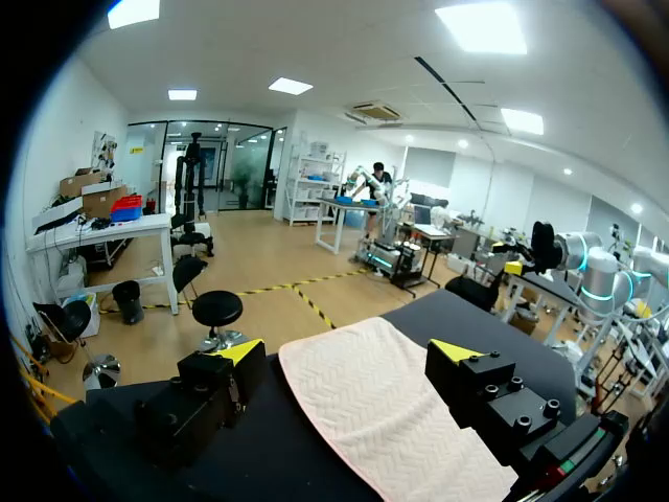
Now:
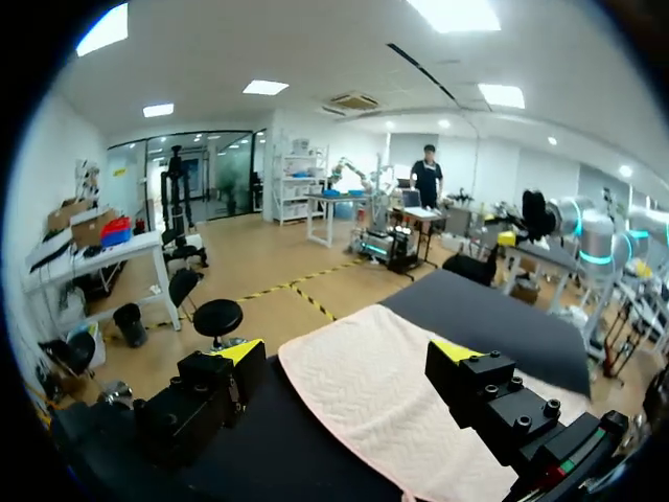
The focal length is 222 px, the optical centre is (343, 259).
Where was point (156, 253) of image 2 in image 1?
[164, 236]
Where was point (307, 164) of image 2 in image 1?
[323, 168]
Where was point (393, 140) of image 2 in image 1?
[410, 154]
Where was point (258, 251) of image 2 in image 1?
[265, 248]
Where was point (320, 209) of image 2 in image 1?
[331, 215]
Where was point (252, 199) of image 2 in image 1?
[265, 195]
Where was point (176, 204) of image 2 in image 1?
[189, 190]
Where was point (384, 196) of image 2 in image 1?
[395, 209]
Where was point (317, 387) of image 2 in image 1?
[313, 391]
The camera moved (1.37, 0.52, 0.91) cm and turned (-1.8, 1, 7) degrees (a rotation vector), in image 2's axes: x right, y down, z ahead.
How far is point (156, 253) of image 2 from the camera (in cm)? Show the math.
Same point in image 1: (164, 236)
Lens distortion: too large to triangulate
Estimated depth ≈ 102.7 cm
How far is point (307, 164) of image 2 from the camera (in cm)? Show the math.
Same point in image 1: (323, 168)
Lens distortion: too large to triangulate
Estimated depth ≈ 357.1 cm
